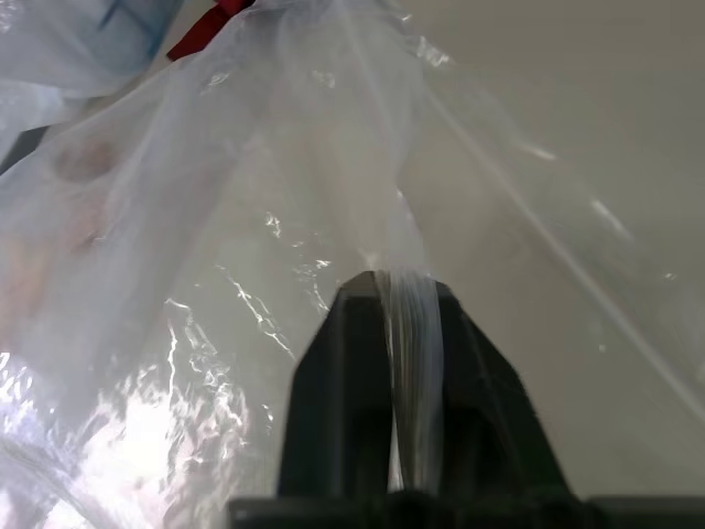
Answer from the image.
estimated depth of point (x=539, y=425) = 2.5 in
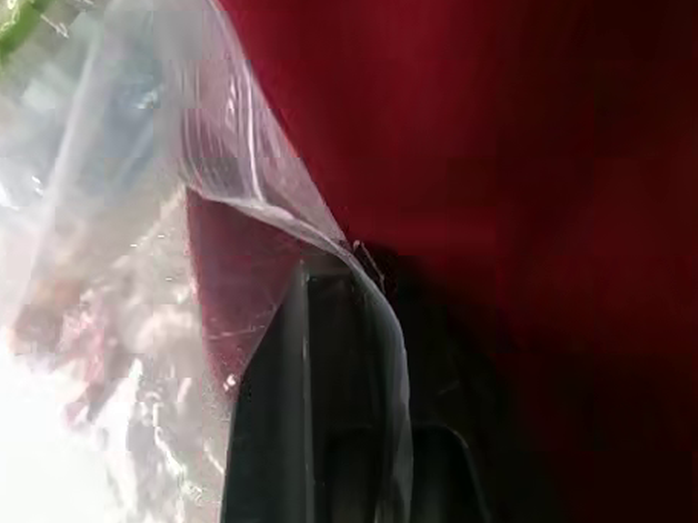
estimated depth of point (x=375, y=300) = 3.1 in
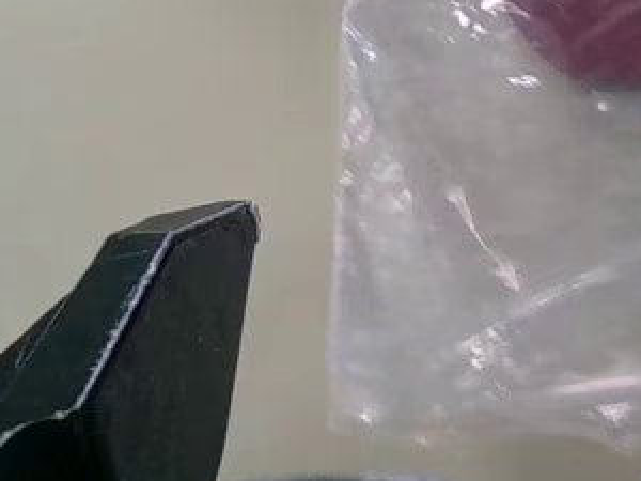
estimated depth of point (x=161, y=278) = 2.9 in
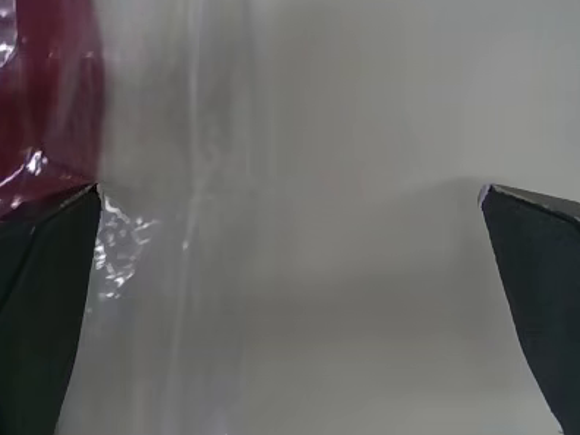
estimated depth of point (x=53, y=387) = 3.0 in
